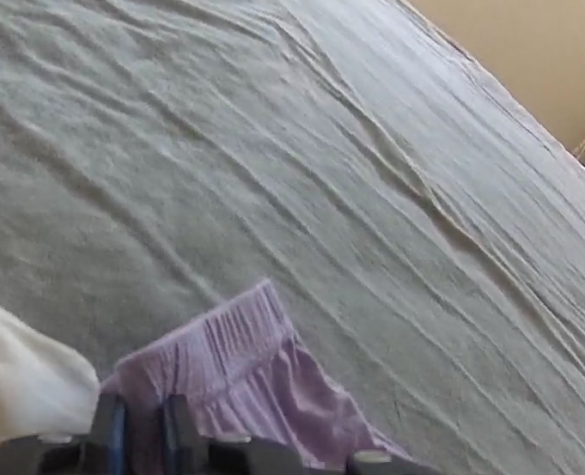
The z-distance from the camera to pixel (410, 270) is 431 mm.
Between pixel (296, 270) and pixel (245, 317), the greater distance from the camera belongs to pixel (296, 270).
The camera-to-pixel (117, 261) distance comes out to 251 mm.
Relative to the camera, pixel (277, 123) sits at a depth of 464 mm.
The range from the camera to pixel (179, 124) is 372 mm.
